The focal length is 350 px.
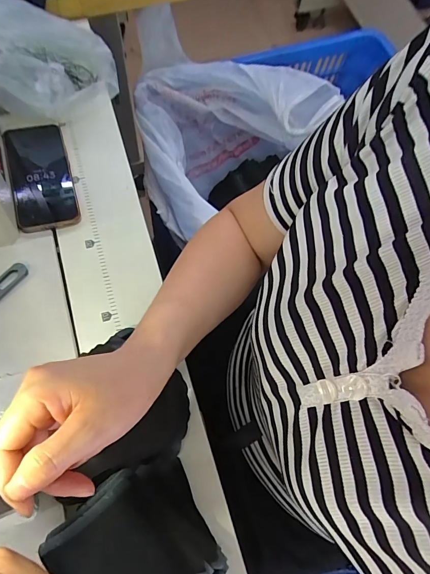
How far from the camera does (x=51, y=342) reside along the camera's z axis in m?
0.37

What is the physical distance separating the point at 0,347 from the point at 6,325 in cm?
2.6

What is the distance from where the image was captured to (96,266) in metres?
0.43

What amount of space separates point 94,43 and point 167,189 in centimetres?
24.4

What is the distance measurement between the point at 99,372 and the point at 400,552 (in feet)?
0.65

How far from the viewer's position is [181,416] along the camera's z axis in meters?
0.36

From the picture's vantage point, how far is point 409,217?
0.689 ft

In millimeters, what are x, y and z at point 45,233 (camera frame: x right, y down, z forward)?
(-213, -64, 429)

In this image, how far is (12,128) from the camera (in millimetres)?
478

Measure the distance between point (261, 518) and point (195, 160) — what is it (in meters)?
0.84

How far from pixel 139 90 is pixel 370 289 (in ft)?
2.45

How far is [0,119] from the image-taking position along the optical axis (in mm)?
495

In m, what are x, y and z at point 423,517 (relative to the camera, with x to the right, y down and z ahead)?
(0.106, 0.119, 0.181)

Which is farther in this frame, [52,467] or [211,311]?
[211,311]

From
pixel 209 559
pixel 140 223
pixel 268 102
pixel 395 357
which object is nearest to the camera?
pixel 395 357

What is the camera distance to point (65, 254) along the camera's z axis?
42.7 centimetres

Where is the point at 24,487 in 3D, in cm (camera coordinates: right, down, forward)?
(-10.7, 11.3, 17.8)

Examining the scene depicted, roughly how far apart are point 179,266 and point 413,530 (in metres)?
0.25

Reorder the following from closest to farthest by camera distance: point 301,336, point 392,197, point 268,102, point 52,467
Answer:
point 52,467 < point 392,197 < point 301,336 < point 268,102

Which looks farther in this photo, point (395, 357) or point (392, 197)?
point (392, 197)

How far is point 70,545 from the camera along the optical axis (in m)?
0.27

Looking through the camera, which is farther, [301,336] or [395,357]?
[301,336]

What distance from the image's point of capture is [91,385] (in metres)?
0.20
